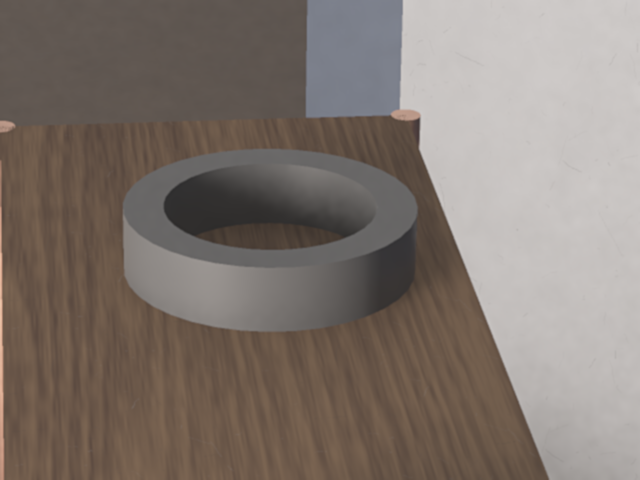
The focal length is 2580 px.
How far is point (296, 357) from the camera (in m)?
0.863
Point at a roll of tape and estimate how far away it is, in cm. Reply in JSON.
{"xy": [269, 276], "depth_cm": 87.1}
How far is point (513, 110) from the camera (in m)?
2.061
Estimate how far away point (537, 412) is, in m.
2.140
